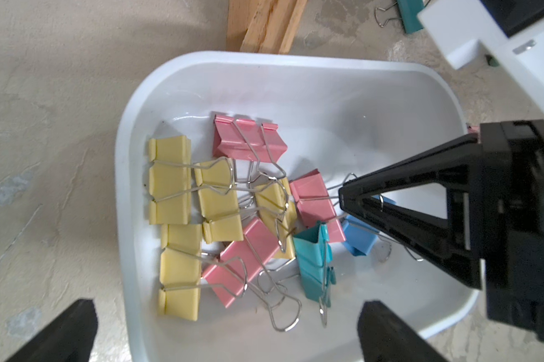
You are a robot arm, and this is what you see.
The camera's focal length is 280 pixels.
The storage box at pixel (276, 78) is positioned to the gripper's right.
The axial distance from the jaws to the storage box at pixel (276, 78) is 107mm.
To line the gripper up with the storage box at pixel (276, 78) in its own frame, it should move 27mm to the right and 51mm up.
